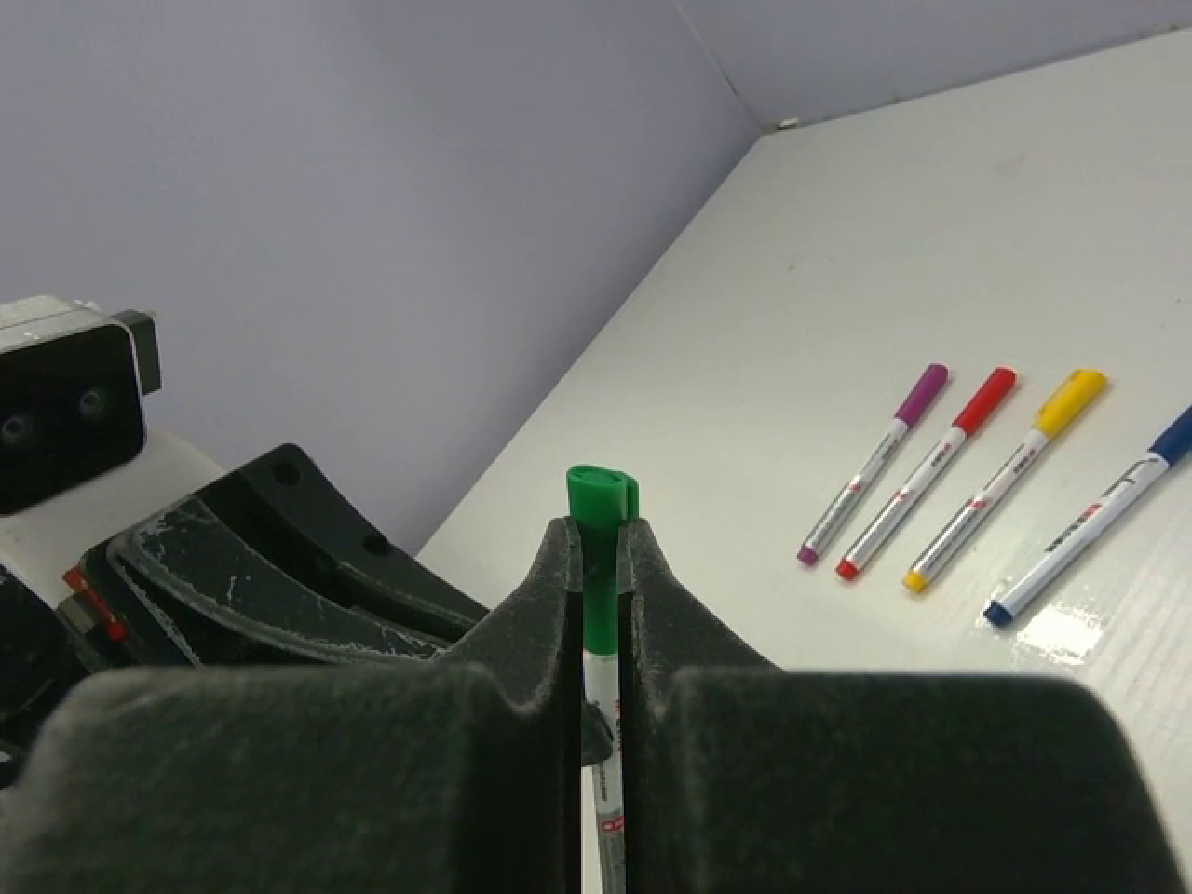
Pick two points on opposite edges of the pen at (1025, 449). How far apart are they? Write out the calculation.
Real size ≈ 14.1 cm
Opposite edges: (905, 585), (1095, 371)
Size in the image = √((1095 - 905)² + (585 - 371)²) = 286 px
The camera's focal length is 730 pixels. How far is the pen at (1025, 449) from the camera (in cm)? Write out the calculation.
Depth = focal length × real size / size in the image = 730 × 14.1 / 286 = 36.0 cm
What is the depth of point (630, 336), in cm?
74.9
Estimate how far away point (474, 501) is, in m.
0.752
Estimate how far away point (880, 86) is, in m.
0.729
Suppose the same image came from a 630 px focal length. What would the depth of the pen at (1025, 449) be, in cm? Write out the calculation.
Depth = focal length × real size / size in the image = 630 × 14.1 / 286 = 31.1 cm
